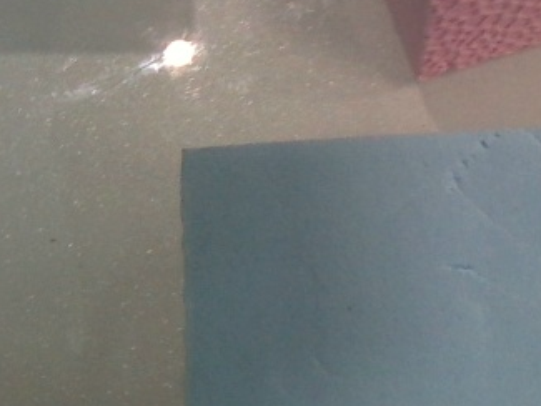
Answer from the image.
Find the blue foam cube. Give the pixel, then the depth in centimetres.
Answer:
x=486, y=368, 6.1cm
